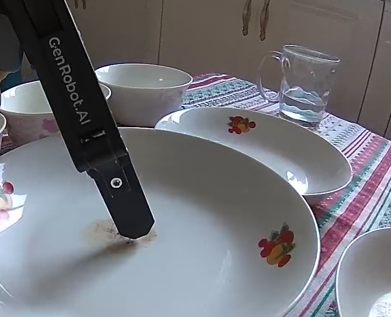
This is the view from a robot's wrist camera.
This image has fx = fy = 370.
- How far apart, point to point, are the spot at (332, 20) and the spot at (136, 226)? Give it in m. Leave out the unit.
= 1.00
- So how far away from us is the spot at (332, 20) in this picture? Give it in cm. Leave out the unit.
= 96
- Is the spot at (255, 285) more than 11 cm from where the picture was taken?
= yes
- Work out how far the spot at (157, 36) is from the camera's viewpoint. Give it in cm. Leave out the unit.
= 135
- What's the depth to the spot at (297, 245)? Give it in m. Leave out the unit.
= 0.15
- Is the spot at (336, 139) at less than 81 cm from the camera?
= yes
